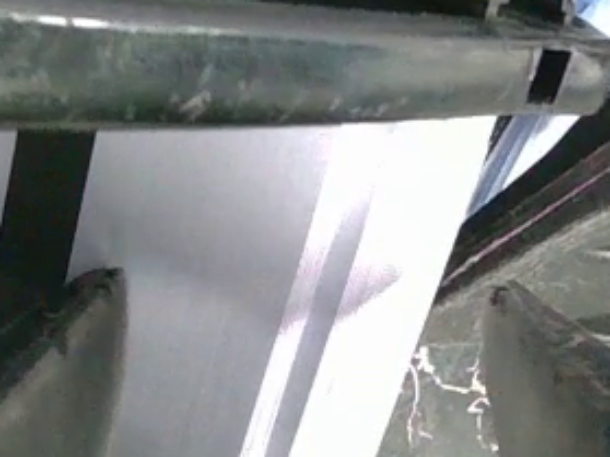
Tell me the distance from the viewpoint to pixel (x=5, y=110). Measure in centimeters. 6.8
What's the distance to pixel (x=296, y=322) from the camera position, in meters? 0.148
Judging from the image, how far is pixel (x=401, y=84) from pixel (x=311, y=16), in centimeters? 1.4
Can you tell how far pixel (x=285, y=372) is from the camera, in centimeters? 15.3
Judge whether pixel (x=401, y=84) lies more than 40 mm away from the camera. Yes.
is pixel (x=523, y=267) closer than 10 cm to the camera No.
